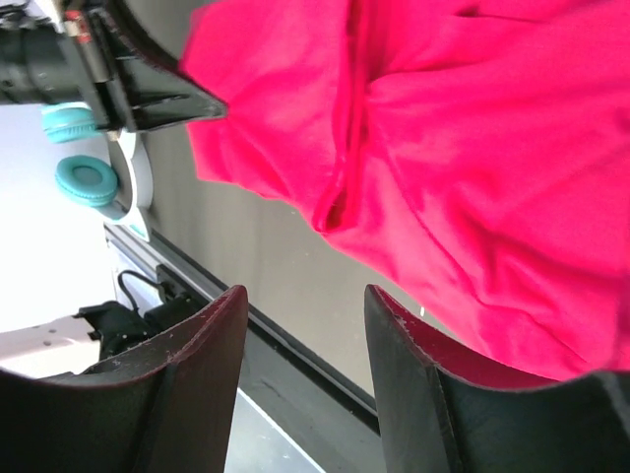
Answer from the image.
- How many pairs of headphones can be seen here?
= One pair
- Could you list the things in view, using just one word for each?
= Fabric, headphones, gripper, cable, table, robot
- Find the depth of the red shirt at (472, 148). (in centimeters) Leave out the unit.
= 21.9
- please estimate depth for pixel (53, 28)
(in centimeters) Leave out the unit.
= 27.2
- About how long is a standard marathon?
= A standard marathon is about 42.2 kilometres long.
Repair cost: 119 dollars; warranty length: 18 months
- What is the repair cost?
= The repair cost is 119 dollars.
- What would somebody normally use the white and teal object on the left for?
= Listening to audio
